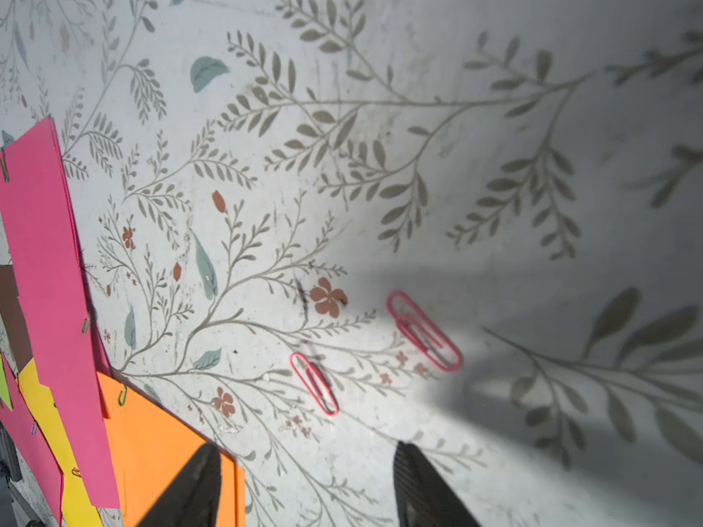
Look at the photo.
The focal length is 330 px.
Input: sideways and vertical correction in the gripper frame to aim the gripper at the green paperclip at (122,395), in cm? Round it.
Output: 14 centimeters to the left and 9 centimeters down
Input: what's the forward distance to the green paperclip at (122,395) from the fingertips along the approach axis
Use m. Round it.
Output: 0.11 meters
